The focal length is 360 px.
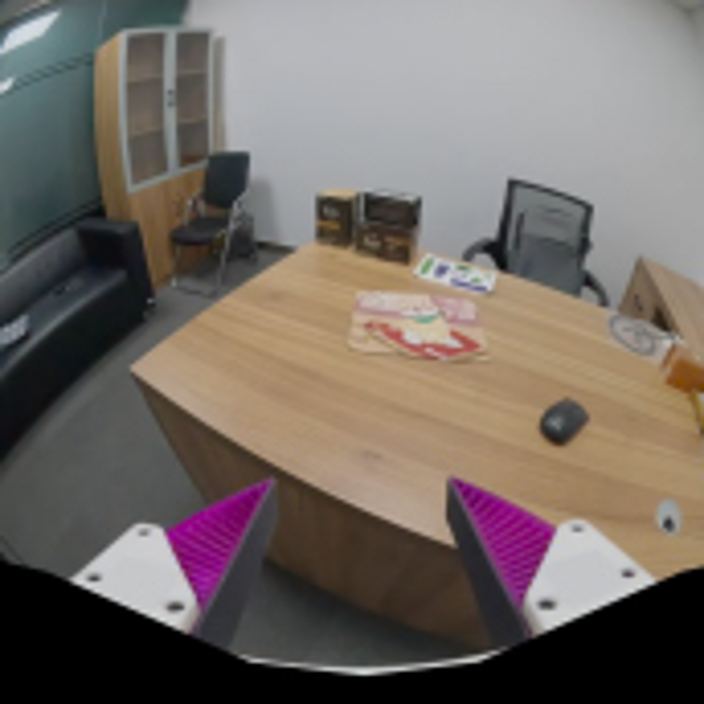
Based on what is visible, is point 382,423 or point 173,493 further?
point 173,493

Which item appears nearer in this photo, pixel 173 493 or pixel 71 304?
pixel 173 493

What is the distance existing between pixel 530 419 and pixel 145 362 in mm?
684

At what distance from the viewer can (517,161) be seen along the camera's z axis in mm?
1556

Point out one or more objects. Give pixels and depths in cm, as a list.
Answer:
- wooden worktop (317,394): 54.9 cm
- mouse (562,419): 46.9 cm

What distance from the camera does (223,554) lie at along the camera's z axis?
94 mm

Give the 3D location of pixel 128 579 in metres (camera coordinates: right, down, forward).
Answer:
(-0.061, 0.061, 0.066)

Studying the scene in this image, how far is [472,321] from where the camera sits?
708mm

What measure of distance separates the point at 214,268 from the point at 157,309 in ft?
1.919

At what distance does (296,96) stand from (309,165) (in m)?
0.499

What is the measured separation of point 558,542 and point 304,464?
39.8 cm

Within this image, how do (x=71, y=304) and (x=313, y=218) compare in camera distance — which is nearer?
(x=71, y=304)

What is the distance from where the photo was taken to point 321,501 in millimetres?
452

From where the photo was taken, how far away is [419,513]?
0.400 m

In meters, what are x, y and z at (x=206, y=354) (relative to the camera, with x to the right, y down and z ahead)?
(-0.266, 0.004, 0.618)

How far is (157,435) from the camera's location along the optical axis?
1300mm

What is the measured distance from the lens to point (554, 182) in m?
1.518

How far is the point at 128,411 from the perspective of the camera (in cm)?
138.7
